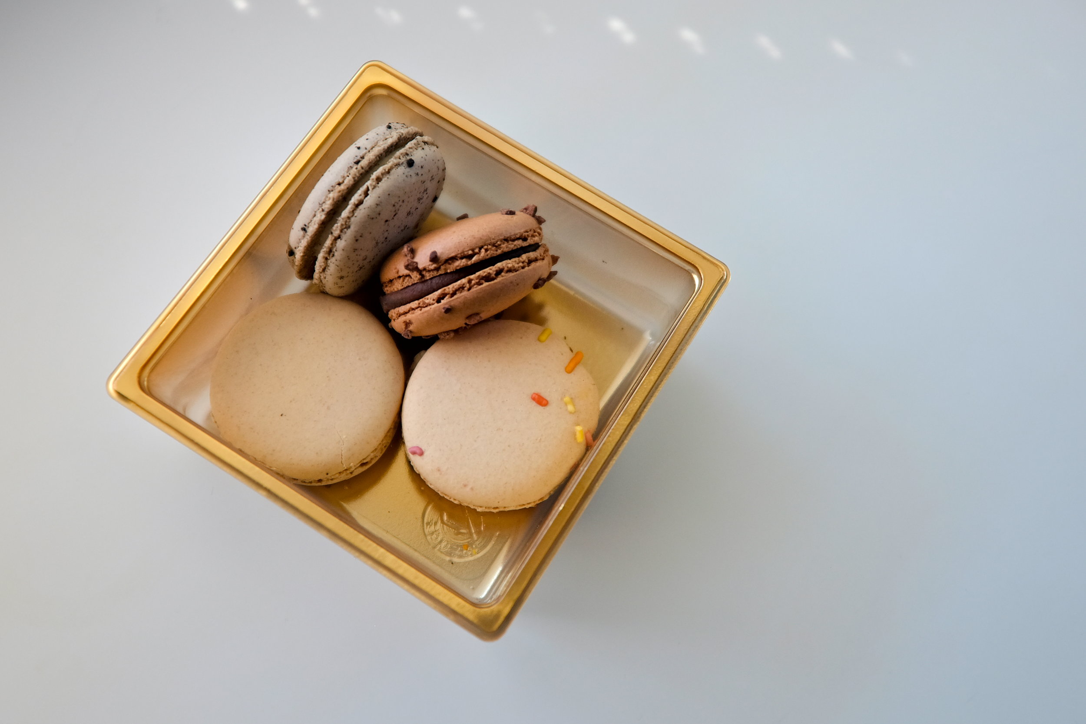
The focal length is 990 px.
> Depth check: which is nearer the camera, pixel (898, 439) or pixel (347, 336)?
pixel (347, 336)
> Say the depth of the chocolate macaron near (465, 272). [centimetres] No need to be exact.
21
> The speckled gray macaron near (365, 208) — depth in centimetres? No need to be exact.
21
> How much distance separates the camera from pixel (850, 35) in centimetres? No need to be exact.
29
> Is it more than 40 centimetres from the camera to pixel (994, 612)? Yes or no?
no
